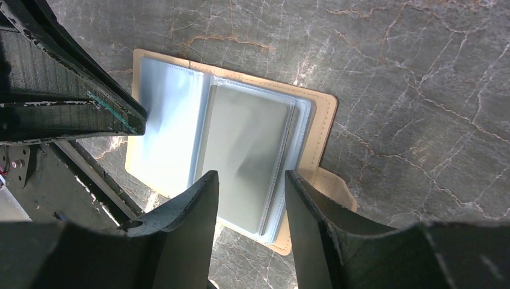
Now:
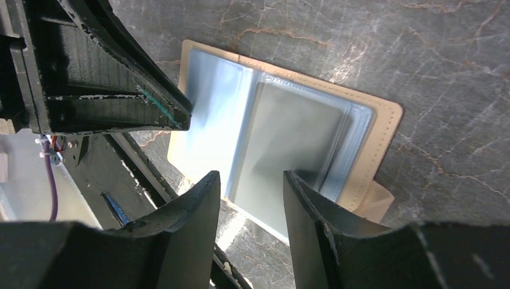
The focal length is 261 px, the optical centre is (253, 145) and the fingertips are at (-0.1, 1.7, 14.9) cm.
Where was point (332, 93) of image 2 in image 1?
[277, 90]
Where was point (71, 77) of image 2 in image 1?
[14, 84]
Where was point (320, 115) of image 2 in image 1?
[270, 112]
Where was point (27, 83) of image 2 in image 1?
out of view
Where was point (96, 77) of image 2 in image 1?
[42, 84]
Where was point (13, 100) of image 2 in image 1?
out of view
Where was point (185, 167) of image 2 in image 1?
[144, 176]
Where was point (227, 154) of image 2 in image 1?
[185, 157]
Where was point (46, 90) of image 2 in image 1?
out of view
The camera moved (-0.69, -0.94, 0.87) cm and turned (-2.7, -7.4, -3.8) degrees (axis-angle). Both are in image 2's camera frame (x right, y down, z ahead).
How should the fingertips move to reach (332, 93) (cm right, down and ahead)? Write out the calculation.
Match in image 1: (277, 90)
Lens distortion: small
With the camera's turn undone = (277, 90) rotated by (2.7, 7.4, 3.8) degrees = (316, 79)
Shift in x = 316 - 332 = -16 px
Pixels from centre = 316 - 253 = 63 px
Depth = (focal length * move right - pixels from centre * move ahead) / shift = (261 * (-0.69) - 63 * 0.87) / (-16) = (-180.09 - 54.81) / (-16) = -234.9 / (-16) = 14.7 cm
Right of the camera = (x - centre x) * depth / focal length = (332 - 253) * 14.7 / 261 = 4.4 cm
Down from the camera = (y - centre y) * depth / focal length = (93 - 145) * 14.7 / 261 = -2.9 cm
Offset = (right, down, depth) - fingertips = (4.4, -2.9, 14.7) - (-0.1, 1.7, 14.9) = (4.5, -4.6, -0.2) cm
Between the fingers? no
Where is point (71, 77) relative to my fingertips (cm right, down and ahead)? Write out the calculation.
Match in image 1: (14, 84)
Lens distortion: small
With the camera's turn undone = (14, 84) rotated by (2.7, 7.4, 3.8) degrees = (72, 64)
Shift in y = 64 - 77 = -13 px
Pixels from centre = 64 - 145 = -81 px
Depth = (focal length * move down - pixels from centre * move ahead) / shift = (261 * (-0.94) - (-81) * 0.87) / (-13) = (-245.34 - (-70.47)) / (-13) = -174.87 / (-13) = 13.5 cm
Right of the camera ≈ -9.6 cm
Down from the camera ≈ -3.5 cm
Offset = (right, down, depth) - fingertips = (-9.6, -3.5, 13.5) - (-0.1, 1.7, 14.9) = (-9.5, -5.2, -1.4) cm
Between the fingers? no
